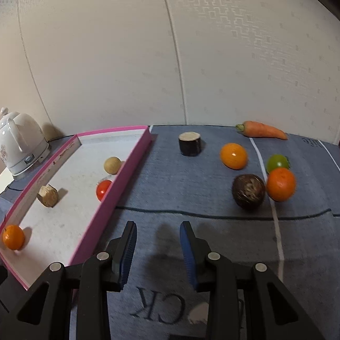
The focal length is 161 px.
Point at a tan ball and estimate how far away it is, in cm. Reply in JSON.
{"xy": [112, 165], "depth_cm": 22.6}
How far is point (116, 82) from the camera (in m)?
0.276
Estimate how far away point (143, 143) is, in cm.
25.3
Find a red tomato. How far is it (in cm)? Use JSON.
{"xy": [103, 190], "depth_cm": 18.7}
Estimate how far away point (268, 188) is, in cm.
15.3
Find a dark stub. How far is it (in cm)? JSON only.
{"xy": [189, 144], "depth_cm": 22.5}
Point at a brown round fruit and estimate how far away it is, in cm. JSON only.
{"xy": [248, 191], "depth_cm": 14.8}
